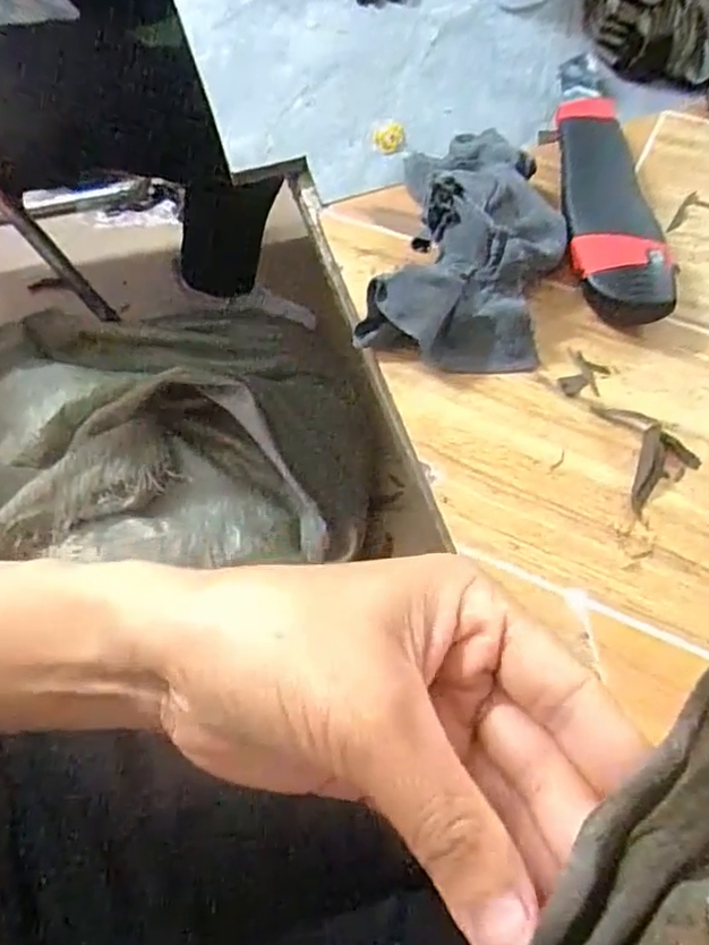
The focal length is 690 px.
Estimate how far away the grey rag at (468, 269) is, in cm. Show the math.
Opposite edges: (507, 140), (439, 369)
Physical size parallel to the image plane ≈ 11.1 cm
Size in the image = √((507 − 439)² + (369 − 140)²) = 239 px
Depth = focal length × physical size ÷ size in the image = 690 × 11.1 ÷ 239 = 32.0 cm
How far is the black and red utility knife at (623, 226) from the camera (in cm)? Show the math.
Opposite edges: (565, 103), (644, 325)
Physical size parallel to the image plane ≈ 11.2 cm
Size in the image = √((644 − 565)² + (325 − 103)²) = 236 px
Depth = focal length × physical size ÷ size in the image = 690 × 11.2 ÷ 236 = 32.7 cm
